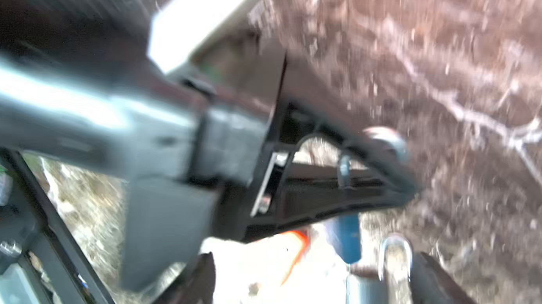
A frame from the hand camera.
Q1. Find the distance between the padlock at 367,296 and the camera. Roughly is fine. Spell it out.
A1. Twenty centimetres.

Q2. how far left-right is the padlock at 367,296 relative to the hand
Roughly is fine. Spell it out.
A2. Five centimetres right.

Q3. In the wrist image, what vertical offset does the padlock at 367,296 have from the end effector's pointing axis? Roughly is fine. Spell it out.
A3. Twelve centimetres down.

